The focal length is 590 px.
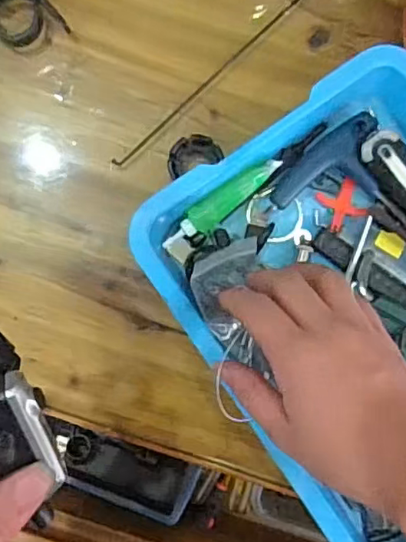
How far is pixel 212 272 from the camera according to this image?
0.38 meters

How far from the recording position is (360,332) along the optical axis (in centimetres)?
31.3

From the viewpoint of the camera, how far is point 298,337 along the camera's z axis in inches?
11.98

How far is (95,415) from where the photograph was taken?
0.42 meters

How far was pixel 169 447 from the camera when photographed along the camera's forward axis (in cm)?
43.0

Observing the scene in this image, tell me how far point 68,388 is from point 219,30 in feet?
0.95

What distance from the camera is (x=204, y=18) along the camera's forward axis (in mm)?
450

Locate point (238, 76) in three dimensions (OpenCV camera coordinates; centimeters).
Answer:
(2.6, -14.1, 43.6)

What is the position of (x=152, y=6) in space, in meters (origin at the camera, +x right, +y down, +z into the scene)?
(-0.038, -0.197, 0.448)

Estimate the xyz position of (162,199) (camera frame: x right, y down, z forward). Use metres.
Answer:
(-0.026, -0.045, 0.380)

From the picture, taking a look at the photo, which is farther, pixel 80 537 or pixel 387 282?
pixel 80 537

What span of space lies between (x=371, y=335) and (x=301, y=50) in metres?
0.23

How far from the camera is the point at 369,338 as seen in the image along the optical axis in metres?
0.31

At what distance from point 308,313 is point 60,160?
0.727 feet

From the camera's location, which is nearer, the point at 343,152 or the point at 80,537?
the point at 343,152

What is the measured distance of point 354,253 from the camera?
16.15 inches

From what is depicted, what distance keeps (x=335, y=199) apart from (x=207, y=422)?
0.612 ft

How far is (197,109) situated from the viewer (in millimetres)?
432

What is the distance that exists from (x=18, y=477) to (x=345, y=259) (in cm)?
26.4

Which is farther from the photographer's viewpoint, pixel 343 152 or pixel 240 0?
pixel 240 0

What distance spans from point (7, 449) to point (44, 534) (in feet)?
0.87
